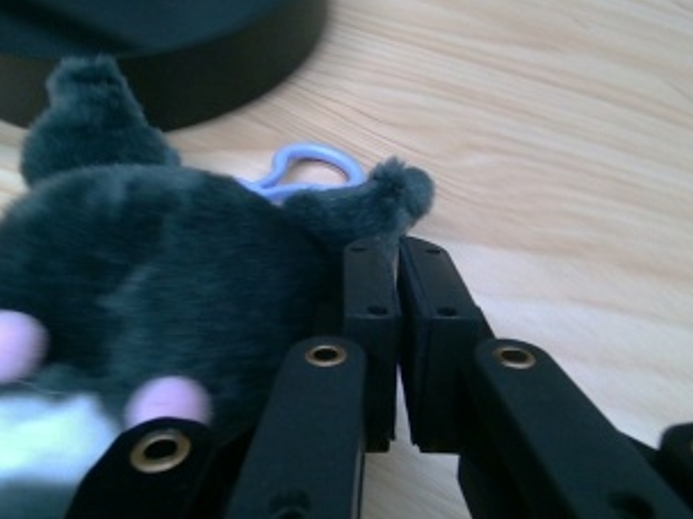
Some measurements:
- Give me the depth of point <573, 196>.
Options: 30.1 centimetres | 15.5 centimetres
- 15.5 centimetres
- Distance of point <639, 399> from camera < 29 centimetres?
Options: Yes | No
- Yes
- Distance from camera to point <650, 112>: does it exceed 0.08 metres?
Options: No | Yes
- Yes
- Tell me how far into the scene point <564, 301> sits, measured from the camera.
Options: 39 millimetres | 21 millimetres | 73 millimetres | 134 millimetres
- 134 millimetres
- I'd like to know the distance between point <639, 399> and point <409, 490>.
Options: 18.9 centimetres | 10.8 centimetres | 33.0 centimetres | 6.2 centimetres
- 6.2 centimetres
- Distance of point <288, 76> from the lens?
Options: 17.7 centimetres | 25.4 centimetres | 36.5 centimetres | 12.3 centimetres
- 17.7 centimetres
